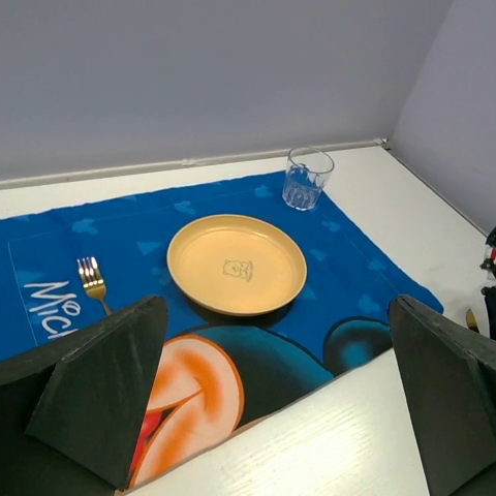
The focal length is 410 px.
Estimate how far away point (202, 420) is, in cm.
43.1
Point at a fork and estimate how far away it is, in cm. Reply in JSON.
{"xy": [89, 271], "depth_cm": 52.6}
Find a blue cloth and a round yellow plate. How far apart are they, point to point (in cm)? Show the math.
Blue cloth: pixel (34, 300), depth ≈ 48.2 cm
Round yellow plate: pixel (236, 264), depth ≈ 60.0 cm
Offset across the image ≈ 23.0 cm
Depth offset = 60.0 − 48.2 = 11.8 cm
Distance = √(offset across the image² + depth offset²) = √(23.0² + 11.8²) = 25.9 cm
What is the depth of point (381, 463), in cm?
44.6
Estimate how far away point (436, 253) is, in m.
0.749
